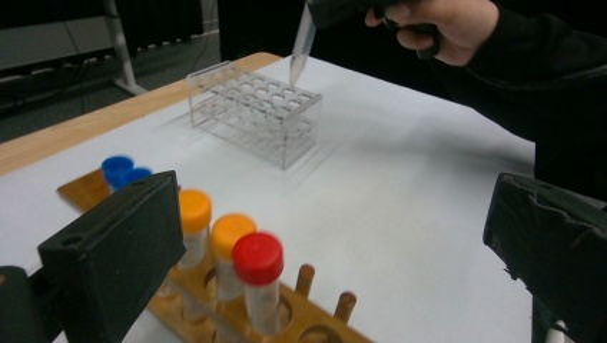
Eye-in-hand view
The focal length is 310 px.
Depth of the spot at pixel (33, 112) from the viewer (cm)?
152.1
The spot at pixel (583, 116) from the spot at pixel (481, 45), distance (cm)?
14.0
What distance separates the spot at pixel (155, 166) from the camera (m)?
0.362
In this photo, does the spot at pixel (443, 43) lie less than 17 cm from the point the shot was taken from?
No
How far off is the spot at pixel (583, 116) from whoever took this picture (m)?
0.335
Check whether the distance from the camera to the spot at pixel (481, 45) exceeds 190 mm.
Yes
